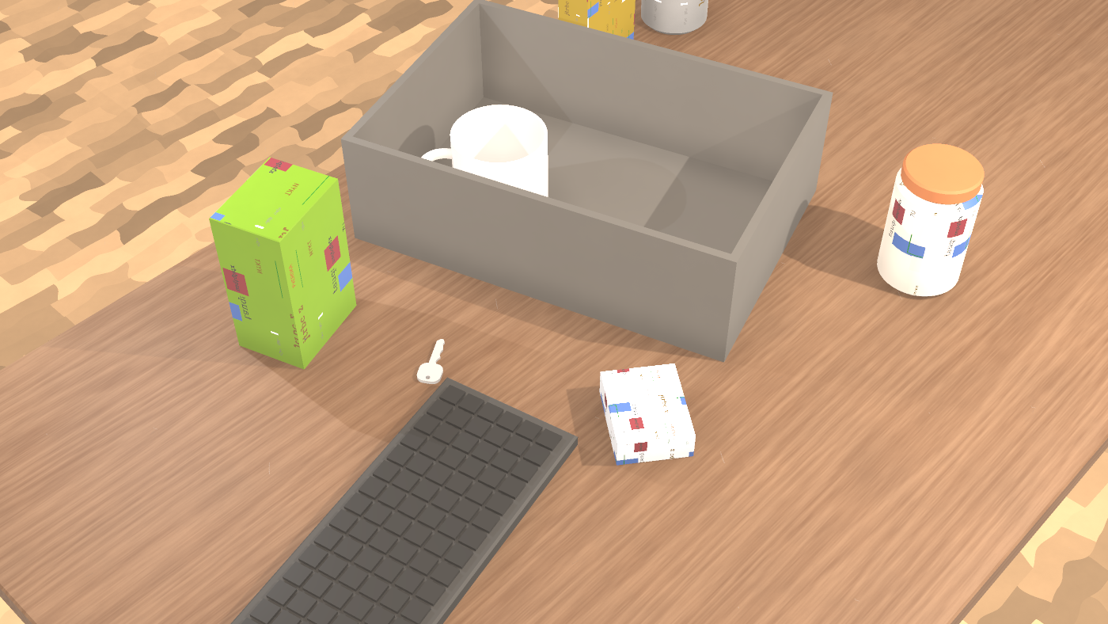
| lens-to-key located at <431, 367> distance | 119.1 cm. |
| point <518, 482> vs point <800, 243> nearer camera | Point <518, 482>. |
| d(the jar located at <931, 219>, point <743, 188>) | 22.9 cm. |
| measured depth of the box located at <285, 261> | 110.4 cm. |
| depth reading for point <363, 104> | 278.9 cm. |
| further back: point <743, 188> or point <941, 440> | Point <743, 188>. |
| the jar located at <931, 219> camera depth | 118.5 cm. |
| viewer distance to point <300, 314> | 115.5 cm. |
